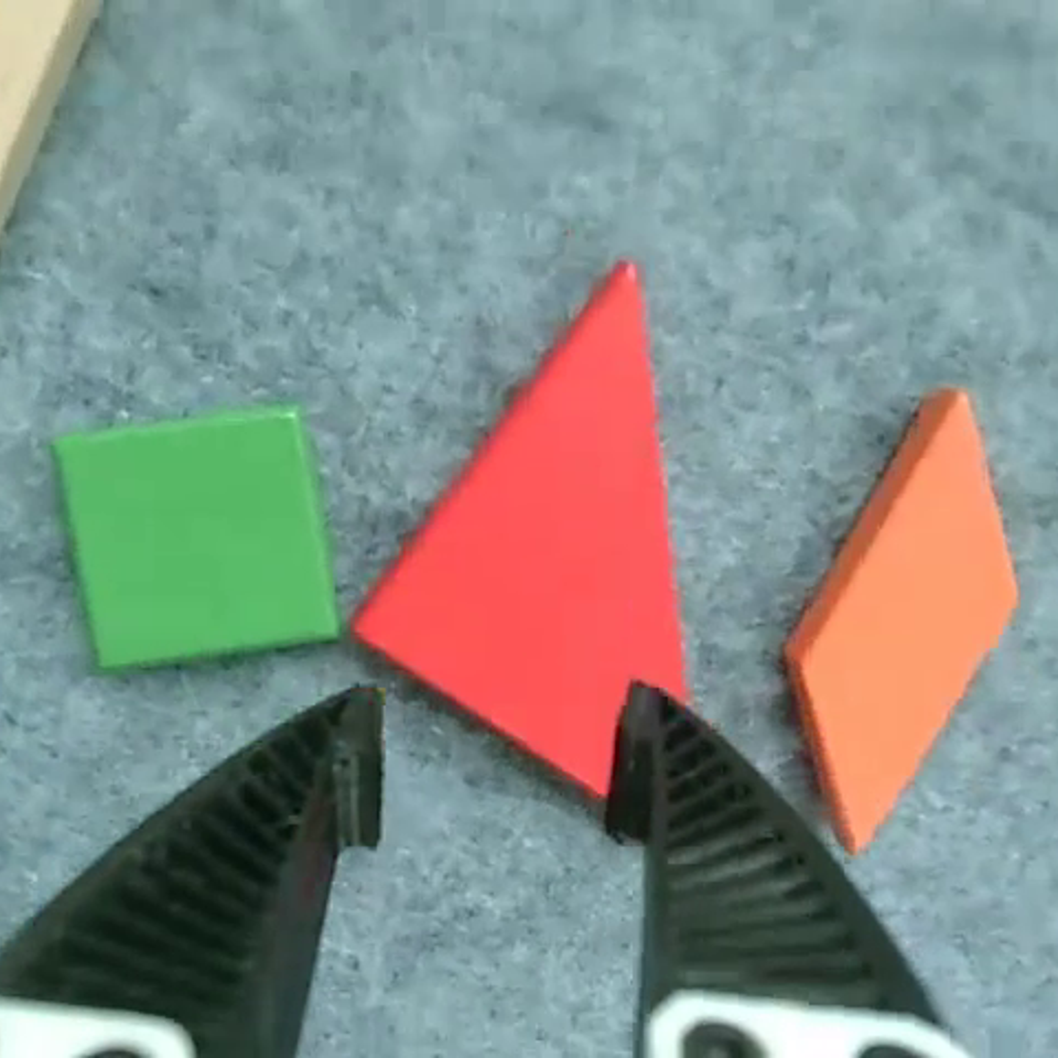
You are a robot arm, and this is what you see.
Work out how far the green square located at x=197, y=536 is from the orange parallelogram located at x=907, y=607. 10.9 cm.
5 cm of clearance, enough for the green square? Yes.
